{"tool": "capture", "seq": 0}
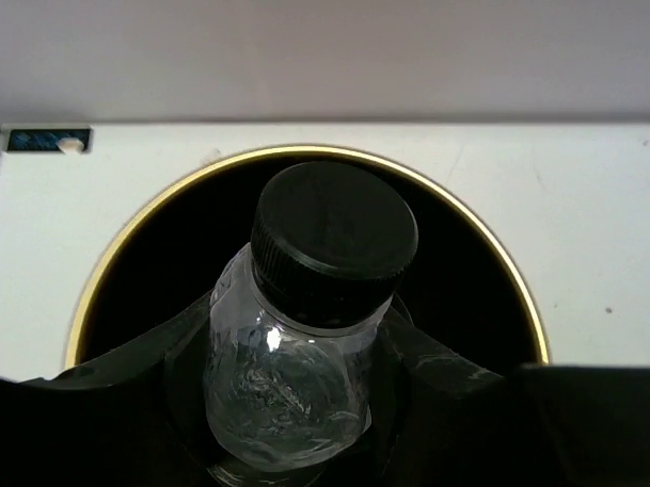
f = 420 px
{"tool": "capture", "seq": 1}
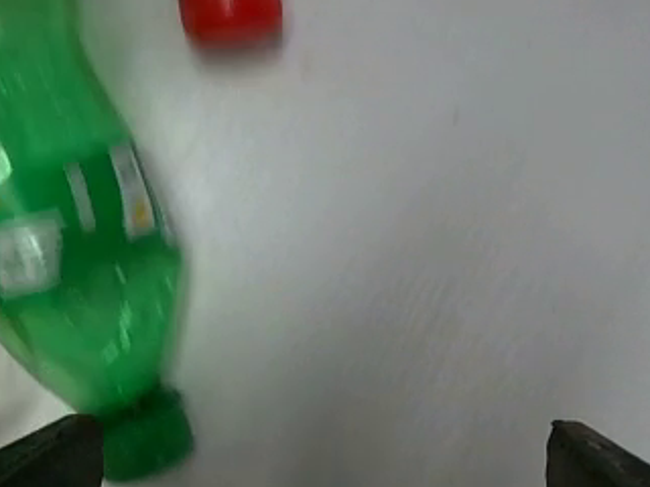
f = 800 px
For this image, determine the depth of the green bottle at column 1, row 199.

about 19.4 centimeters

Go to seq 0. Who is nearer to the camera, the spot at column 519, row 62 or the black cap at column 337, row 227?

the black cap at column 337, row 227

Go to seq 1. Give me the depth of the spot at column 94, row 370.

about 21.9 centimeters

